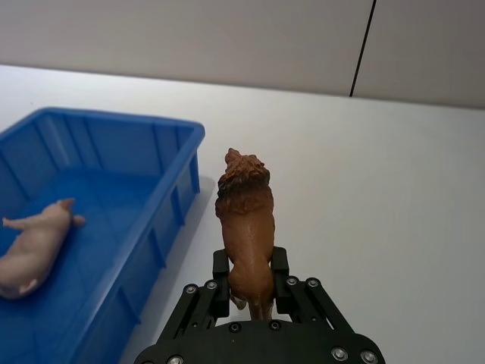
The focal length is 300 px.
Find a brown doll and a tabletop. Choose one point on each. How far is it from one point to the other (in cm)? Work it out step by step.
Brown doll: at (245, 215), depth ≈ 16.2 cm
Tabletop: at (364, 189), depth ≈ 32.6 cm
Difference in the image plane ≈ 13.2 cm
Depth difference = 32.6 - 16.2 = 16.4 cm
Straight-line distance = √(difference in the image plane² + depth difference²) = √(13.2² + 16.4²) = 21.1 cm
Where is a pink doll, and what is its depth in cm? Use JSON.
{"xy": [30, 246], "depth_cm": 22.0}
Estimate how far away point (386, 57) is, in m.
0.46
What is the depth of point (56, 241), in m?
0.23
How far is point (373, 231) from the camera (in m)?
0.28
